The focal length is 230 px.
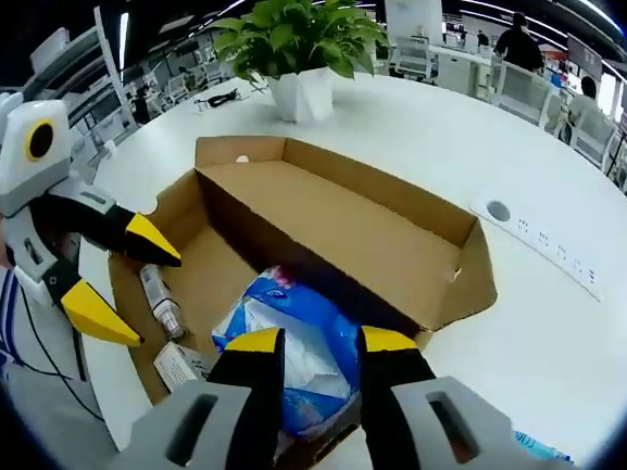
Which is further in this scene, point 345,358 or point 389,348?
point 345,358

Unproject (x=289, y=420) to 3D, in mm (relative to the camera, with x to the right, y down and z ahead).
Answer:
(-16, 118, 109)

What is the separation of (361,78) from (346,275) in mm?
876

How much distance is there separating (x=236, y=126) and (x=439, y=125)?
52.0 centimetres

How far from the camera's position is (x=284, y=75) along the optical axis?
0.376 m

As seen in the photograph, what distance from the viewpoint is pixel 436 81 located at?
2081 millimetres

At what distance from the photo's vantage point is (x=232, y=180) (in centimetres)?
23.3

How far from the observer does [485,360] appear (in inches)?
5.72

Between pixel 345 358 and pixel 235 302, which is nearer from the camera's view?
pixel 345 358

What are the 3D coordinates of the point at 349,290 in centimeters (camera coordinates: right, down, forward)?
(2.2, 3.5, 14.0)

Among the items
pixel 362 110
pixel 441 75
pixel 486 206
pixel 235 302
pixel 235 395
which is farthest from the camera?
pixel 441 75

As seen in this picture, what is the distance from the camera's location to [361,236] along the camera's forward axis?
0.594ft

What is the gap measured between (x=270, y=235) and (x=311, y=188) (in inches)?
3.96

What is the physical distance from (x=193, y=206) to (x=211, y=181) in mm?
67

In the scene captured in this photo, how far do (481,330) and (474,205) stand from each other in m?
0.177

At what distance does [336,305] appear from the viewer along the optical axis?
0.157 m

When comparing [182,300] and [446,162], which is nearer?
[182,300]

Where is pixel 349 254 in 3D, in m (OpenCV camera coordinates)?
(0.024, 0.013, 0.153)

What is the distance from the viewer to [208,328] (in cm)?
20.9

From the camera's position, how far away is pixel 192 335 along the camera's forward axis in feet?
0.669

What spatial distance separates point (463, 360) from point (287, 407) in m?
0.158

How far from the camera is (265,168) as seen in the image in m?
0.295

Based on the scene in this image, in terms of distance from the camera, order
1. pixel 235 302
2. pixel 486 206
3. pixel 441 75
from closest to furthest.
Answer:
1. pixel 235 302
2. pixel 486 206
3. pixel 441 75
